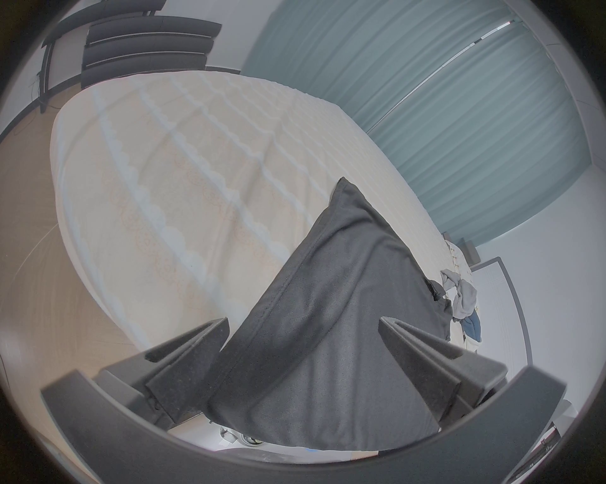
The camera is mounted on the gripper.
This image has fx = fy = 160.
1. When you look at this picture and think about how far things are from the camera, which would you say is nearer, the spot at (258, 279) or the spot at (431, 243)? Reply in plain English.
Between the spot at (431, 243) and the spot at (258, 279), the nearer to the camera turns out to be the spot at (258, 279).
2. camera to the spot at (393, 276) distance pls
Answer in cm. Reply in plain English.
From the look of it, the spot at (393, 276) is 29.1 cm from the camera.
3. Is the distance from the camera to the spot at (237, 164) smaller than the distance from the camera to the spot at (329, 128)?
yes
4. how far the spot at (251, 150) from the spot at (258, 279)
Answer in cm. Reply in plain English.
The straight-line distance between the spot at (251, 150) and the spot at (258, 279) is 19.0 cm.
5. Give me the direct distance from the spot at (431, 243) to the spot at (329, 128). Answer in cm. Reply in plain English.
The spot at (431, 243) and the spot at (329, 128) sit about 74.1 cm from each other.
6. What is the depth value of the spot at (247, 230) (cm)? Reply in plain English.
The range from the camera to the spot at (247, 230) is 16.5 cm.
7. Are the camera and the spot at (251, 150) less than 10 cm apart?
no
